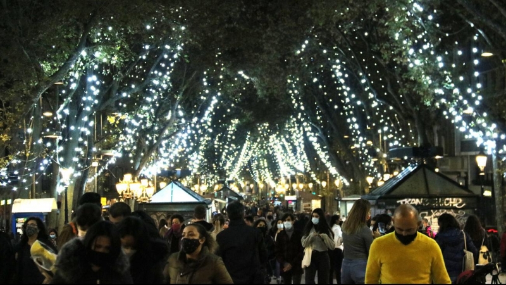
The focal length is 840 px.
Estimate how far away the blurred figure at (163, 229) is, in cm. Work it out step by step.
Edges: (163, 218), (163, 237)
True span ≈ 36.9 cm
Span in pixels = 237 - 218 = 19 px
Depth = focal length * true span / span in pixels = 840 * 36.9 / 19 = 1631.4 cm
